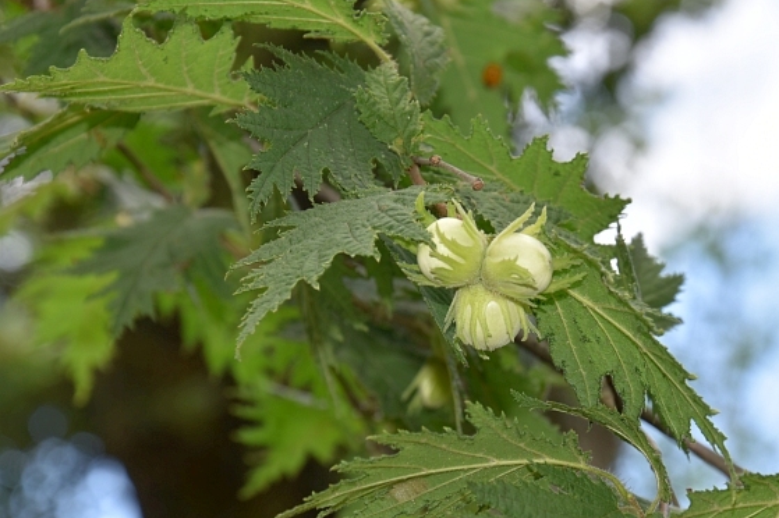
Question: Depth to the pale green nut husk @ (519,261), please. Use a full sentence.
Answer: The distance from the camera to the pale green nut husk @ (519,261) is 305 mm.

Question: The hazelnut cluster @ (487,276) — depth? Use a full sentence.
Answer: The camera sees the hazelnut cluster @ (487,276) at a depth of 310 mm.

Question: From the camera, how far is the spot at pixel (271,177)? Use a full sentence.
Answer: In this image, the depth of the spot at pixel (271,177) is roughly 326 mm.

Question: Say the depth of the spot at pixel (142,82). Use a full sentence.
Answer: Looking through the camera, the spot at pixel (142,82) is about 362 mm away.

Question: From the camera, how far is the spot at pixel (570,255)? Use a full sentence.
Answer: The picture puts the spot at pixel (570,255) at a depth of 321 mm.

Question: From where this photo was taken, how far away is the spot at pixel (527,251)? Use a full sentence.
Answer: The depth of the spot at pixel (527,251) is 305 mm.

